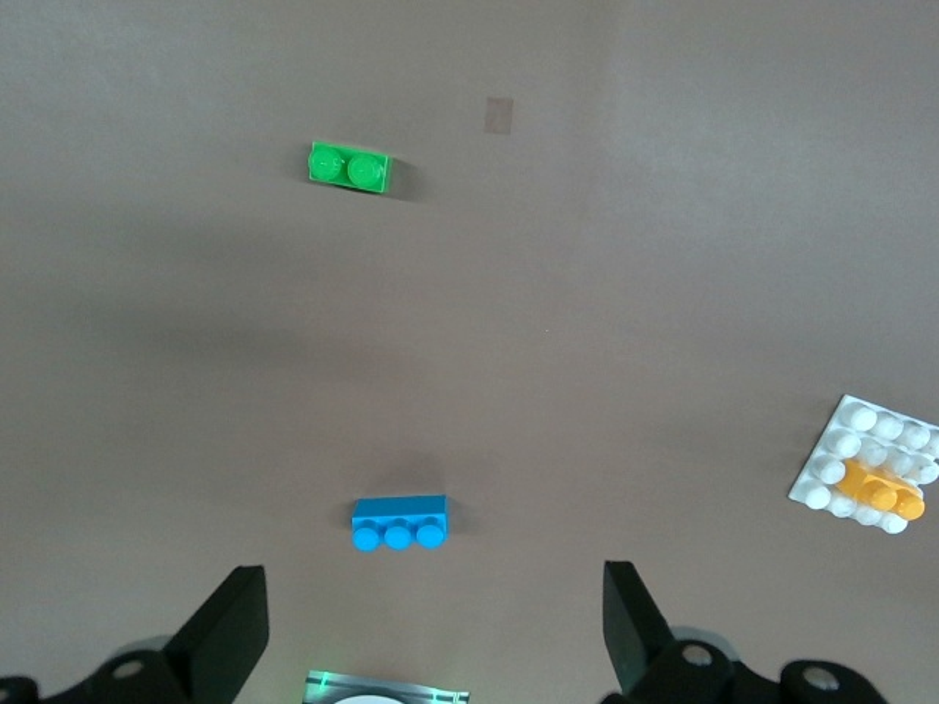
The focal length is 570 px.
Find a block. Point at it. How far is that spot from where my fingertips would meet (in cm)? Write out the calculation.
Where the fingertips would meet: at (438, 573), depth ≈ 16.4 cm
Block: at (396, 521), depth ≈ 57.4 cm
Ahead = object depth - fingertip depth = 57.4 - 16.4 = 41.0 cm
Right of the fingertips ≈ -6.8 cm
Down from the fingertips ≈ 10.2 cm
Total distance = sqrt(ahead^2 + right^2 + down^2) = sqrt(41.0^2 + (-6.8)^2 + 10.2^2) = 42.8 cm
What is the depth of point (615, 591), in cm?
13.8
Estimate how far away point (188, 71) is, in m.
0.482
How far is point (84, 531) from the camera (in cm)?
61.0
